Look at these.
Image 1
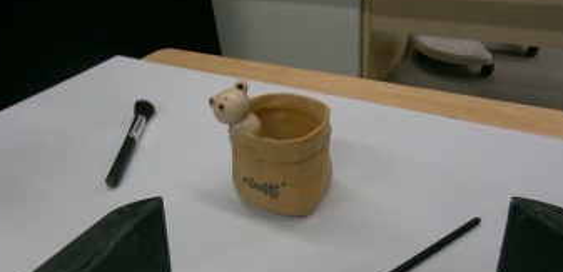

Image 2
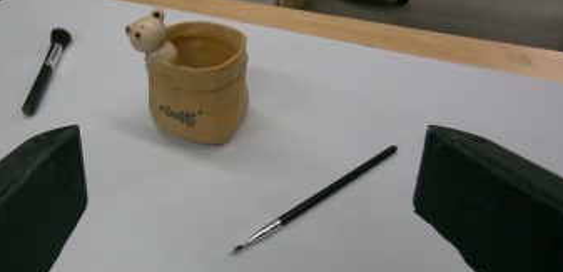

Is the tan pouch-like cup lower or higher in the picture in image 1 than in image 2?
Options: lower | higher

lower

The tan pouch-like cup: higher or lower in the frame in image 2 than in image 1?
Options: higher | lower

higher

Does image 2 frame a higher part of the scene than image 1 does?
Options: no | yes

no

